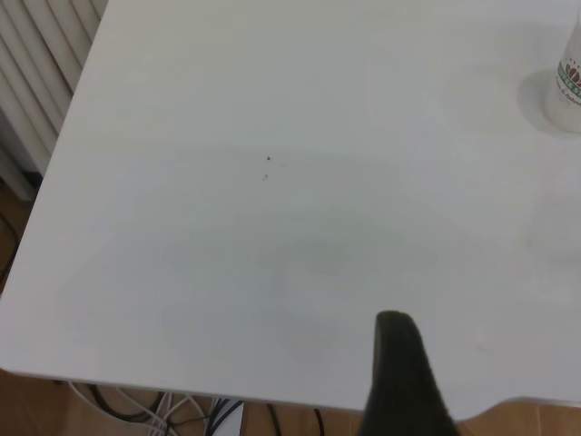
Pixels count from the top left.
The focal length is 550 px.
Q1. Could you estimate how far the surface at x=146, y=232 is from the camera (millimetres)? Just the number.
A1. 510

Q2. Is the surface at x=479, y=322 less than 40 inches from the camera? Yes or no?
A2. yes

